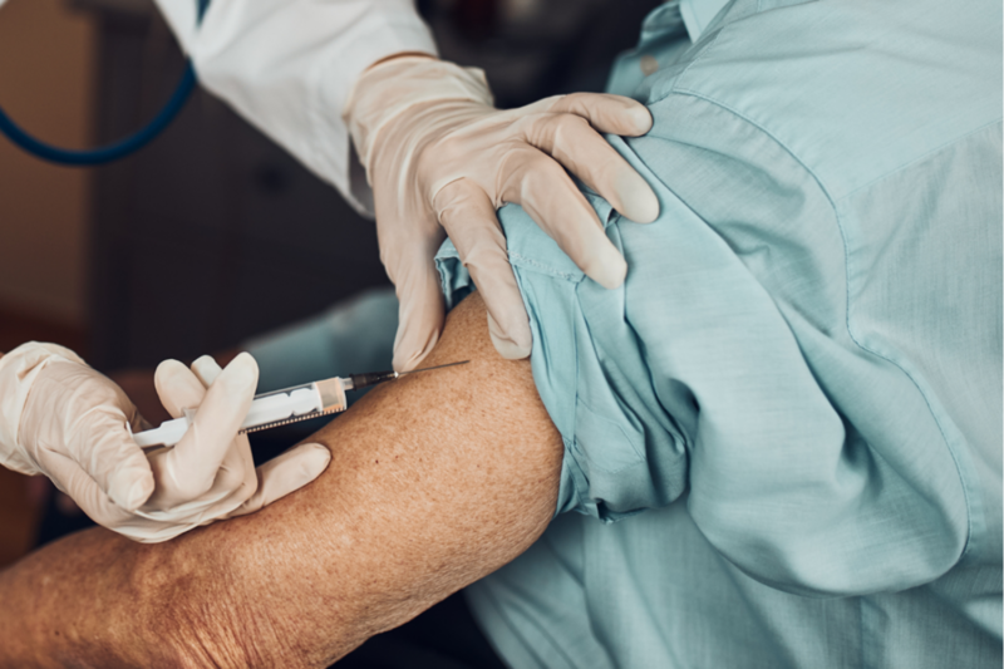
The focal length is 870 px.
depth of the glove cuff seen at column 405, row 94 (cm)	48.4
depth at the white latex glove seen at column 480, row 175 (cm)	40.1
